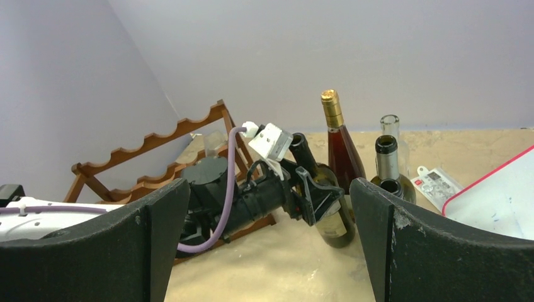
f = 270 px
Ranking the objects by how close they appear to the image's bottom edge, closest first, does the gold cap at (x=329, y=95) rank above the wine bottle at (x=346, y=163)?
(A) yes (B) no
B
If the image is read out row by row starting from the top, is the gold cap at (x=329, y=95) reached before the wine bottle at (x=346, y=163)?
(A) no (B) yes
B
